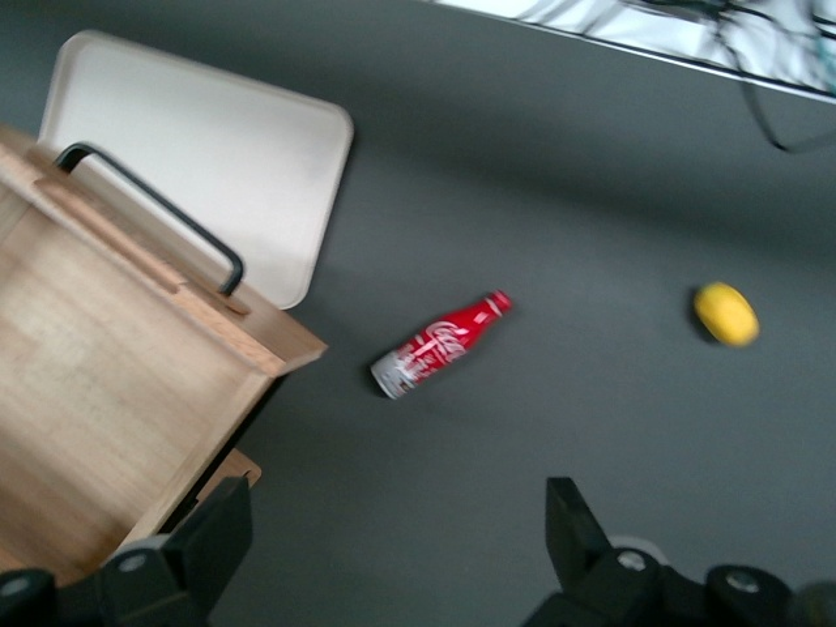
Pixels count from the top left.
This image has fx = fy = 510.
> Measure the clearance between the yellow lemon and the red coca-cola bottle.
Roughly 23.1cm.
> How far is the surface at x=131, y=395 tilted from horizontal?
Roughly 5 degrees.
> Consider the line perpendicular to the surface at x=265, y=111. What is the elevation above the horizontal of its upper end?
Roughly 90 degrees.
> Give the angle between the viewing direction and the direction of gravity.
Roughly 3 degrees.
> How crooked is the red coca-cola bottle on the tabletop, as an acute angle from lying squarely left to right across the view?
Roughly 33 degrees.
